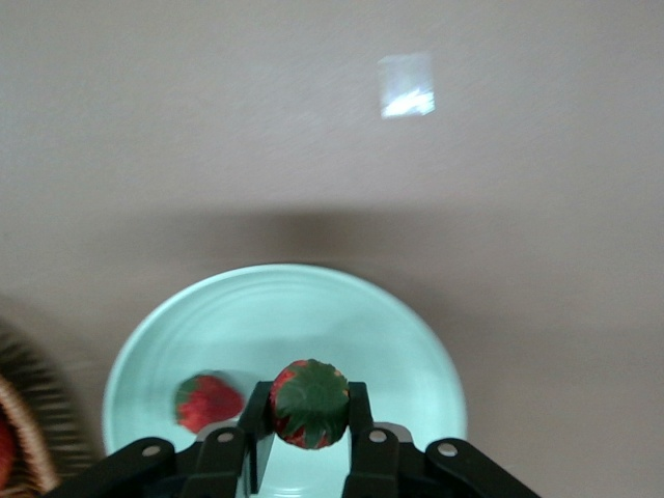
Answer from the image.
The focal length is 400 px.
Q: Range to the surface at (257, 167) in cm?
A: Looks like 21.7cm.
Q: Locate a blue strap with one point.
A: No blue strap in view, so I can't say.
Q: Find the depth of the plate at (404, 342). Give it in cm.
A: Close to 22.7cm.
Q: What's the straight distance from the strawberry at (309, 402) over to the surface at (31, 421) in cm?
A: It comes to 17.3cm.
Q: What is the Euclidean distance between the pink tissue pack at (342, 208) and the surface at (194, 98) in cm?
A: This image doesn't seem to have a pink tissue pack in it.
